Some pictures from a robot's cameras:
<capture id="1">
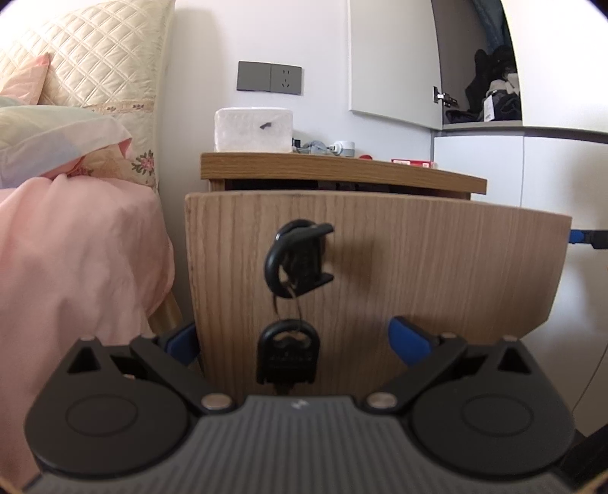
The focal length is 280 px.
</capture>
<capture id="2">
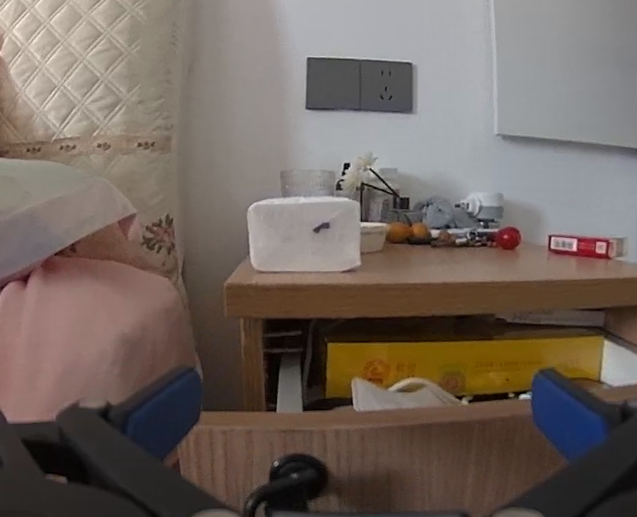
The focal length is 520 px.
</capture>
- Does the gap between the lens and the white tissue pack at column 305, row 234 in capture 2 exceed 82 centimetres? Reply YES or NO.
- NO.
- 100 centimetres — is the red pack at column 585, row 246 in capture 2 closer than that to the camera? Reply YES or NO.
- YES.
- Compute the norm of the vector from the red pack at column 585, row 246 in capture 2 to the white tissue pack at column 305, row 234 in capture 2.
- 33.5 centimetres.
